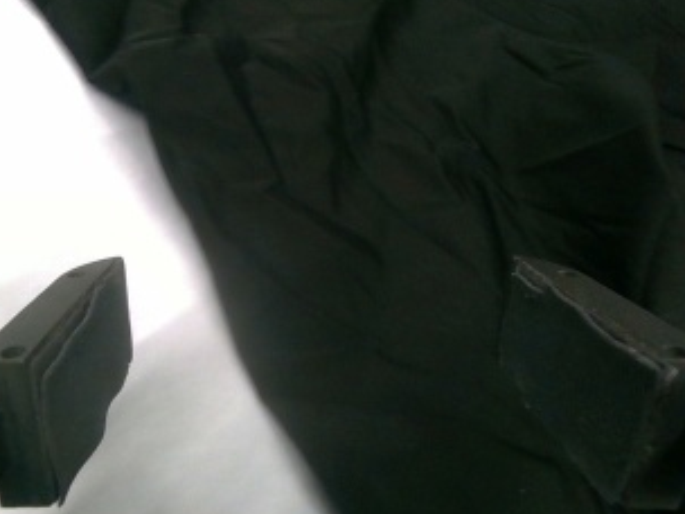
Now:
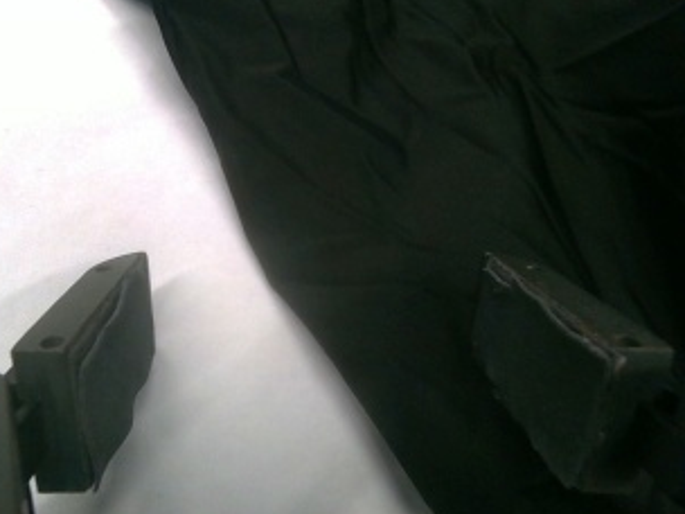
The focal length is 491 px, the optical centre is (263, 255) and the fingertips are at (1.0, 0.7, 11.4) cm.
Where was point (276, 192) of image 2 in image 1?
[261, 301]
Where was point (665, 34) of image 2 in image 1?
[610, 151]
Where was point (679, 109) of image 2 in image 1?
[623, 228]
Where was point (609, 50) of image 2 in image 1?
[563, 156]
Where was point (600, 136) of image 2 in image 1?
[557, 238]
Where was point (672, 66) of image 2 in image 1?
[616, 180]
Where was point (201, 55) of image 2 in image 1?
[192, 174]
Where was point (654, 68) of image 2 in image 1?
[601, 179]
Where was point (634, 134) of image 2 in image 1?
[586, 240]
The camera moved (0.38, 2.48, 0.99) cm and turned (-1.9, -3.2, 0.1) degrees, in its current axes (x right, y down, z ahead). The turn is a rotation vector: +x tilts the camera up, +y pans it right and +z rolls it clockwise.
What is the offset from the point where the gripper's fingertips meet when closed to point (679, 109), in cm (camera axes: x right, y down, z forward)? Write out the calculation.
In image 1: (623, 228)
Lens distortion: small
Without the rotation = (623, 228) rotated by (1.9, 3.2, -0.1) degrees = (668, 209)
Disparity in y = 209 - 109 = 100 px
Pixels from centre = 209 - 255 = -46 px
Depth = (focal length * move down - pixels from centre * move ahead) / disparity = (491 * 2.48 - (-46) * 0.99) / 100 = (1217.68 - (-45.54)) / 100 = 1263.22 / 100 = 12.6 cm
Right of the camera = (x - centre x) * depth / focal length = (679 - 263) * 12.6 / 491 = 10.7 cm
Down from the camera = (y - centre y) * depth / focal length = (109 - 255) * 12.6 / 491 = -3.7 cm
Offset = (right, down, depth) - fingertips = (10.7, -3.7, 12.6) - (1.0, 0.7, 11.4) = (9.7, -4.4, 1.2) cm
Between the fingers? no
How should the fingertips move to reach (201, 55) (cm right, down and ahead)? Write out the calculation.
In image 1: (192, 174)
Lens distortion: small
Without the rotation = (192, 174) rotated by (1.9, 3.2, -0.1) degrees = (219, 158)
Disparity in y = 158 - 55 = 103 px
Pixels from centre = 158 - 255 = -97 px
Depth = (focal length * move down - pixels from centre * move ahead) / disparity = (491 * 2.48 - (-97) * 0.99) / 103 = (1217.68 - (-96.03)) / 103 = 1313.71 / 103 = 12.8 cm
Right of the camera = (x - centre x) * depth / focal length = (201 - 263) * 12.8 / 491 = -1.6 cm
Down from the camera = (y - centre y) * depth / focal length = (55 - 255) * 12.8 / 491 = -5.2 cm
Offset = (right, down, depth) - fingertips = (-1.6, -5.2, 12.8) - (1.0, 0.7, 11.4) = (-2.6, -5.9, 1.4) cm
Between the fingers? no
